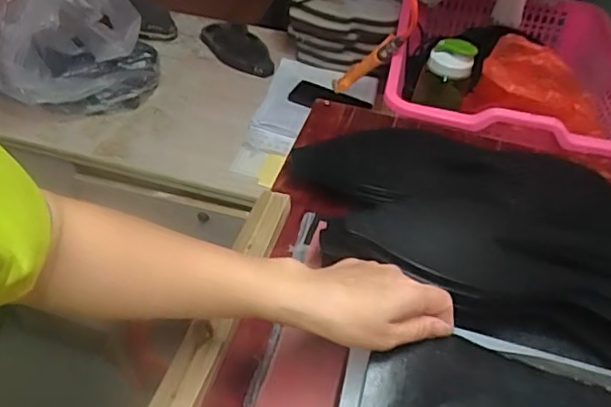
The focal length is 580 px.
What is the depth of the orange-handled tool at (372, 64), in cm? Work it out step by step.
Edges: (335, 91), (402, 37)
True span across the view ~ 15.2 cm
Span in pixels = sqrt((402 - 335)**2 + (91 - 37)**2) = 86 px
Distance from the camera = focal length * true span / span in pixels = 580 * 15.2 / 86 = 102.5 cm
